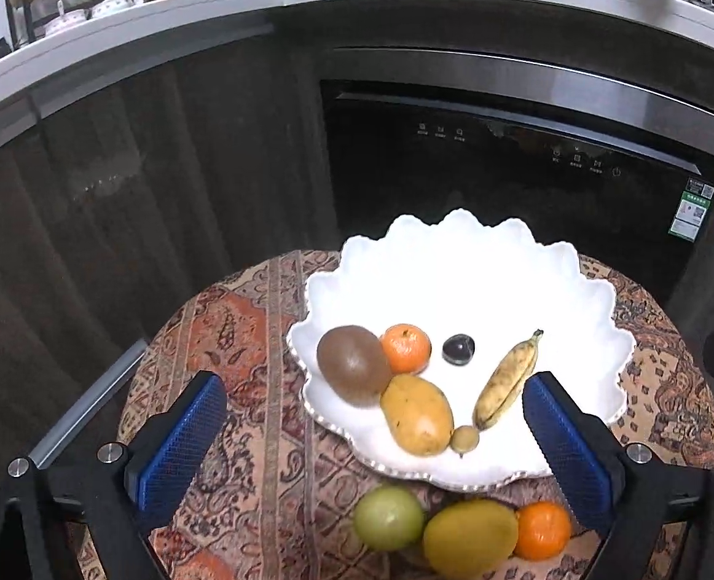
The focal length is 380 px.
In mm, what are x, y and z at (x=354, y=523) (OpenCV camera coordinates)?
(-3, 156, 218)

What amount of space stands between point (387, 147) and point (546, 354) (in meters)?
0.379

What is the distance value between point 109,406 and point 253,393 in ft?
0.877

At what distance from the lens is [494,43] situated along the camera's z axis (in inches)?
14.09

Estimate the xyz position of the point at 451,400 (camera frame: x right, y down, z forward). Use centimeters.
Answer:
(7.9, 9.4, 30.3)

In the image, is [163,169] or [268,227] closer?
[163,169]

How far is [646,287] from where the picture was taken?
43.6cm

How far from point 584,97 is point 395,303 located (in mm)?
327

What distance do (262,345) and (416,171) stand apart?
1.122 feet

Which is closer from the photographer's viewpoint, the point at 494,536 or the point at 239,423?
the point at 494,536

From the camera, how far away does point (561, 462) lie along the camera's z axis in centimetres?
8.0

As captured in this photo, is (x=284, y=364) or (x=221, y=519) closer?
(x=221, y=519)

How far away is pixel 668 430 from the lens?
239 mm

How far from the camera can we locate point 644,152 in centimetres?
33.4

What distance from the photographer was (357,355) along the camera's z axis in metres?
0.279

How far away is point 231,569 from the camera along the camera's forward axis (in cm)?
21.1

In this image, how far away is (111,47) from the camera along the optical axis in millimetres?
263

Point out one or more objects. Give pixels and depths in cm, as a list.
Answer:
- kiwi (353, 363): 27.7 cm
- small banana (506, 381): 28.0 cm
- yellow mango (417, 414): 26.0 cm
- yellow-green mango (469, 538): 18.5 cm
- patterned cloth (238, 343): 37.8 cm
- white scalloped plate (459, 276): 38.4 cm
